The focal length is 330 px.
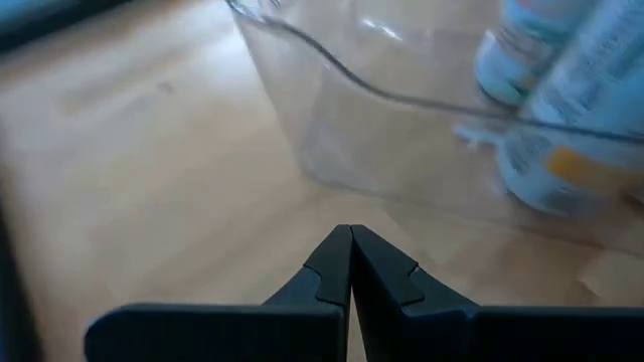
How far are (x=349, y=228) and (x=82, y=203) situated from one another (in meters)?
0.172

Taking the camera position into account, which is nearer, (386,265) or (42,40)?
(386,265)

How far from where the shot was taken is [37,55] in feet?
0.824

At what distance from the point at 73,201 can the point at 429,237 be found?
0.666 feet

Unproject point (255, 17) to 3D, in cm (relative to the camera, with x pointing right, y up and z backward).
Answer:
(-5.6, 13.5, -26.1)

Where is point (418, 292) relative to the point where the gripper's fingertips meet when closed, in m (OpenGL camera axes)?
(0.008, -0.002, 0.047)

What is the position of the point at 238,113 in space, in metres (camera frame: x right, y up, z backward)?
(-0.056, 0.047, -0.215)

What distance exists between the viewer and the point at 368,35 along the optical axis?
0.244 meters

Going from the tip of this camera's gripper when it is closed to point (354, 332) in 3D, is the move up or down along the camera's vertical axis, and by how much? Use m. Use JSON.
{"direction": "down", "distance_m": 0.049}

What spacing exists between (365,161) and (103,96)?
0.190 metres

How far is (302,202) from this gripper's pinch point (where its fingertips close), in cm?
7.7

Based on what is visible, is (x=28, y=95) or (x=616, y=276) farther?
(x=28, y=95)

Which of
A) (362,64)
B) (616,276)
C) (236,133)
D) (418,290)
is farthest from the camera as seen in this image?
(362,64)

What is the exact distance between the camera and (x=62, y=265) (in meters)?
0.171

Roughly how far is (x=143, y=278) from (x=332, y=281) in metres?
0.140

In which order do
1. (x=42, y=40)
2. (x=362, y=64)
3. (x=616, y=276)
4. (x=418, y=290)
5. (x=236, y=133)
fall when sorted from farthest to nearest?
(x=42, y=40), (x=362, y=64), (x=236, y=133), (x=616, y=276), (x=418, y=290)

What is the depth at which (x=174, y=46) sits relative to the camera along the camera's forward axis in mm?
249

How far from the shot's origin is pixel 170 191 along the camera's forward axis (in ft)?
0.621

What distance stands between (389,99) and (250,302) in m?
0.150

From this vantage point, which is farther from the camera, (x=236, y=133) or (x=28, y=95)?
(x=28, y=95)

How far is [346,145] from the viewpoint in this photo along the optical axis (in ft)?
0.652

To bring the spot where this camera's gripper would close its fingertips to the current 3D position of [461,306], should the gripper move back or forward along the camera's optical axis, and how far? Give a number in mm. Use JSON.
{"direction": "back", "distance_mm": 53}

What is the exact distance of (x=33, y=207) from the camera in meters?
0.188

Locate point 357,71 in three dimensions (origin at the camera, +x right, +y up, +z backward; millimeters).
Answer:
(23, 79, -227)

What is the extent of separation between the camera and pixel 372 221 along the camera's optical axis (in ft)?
0.574

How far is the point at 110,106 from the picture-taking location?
0.223 m

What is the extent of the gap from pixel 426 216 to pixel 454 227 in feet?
0.050
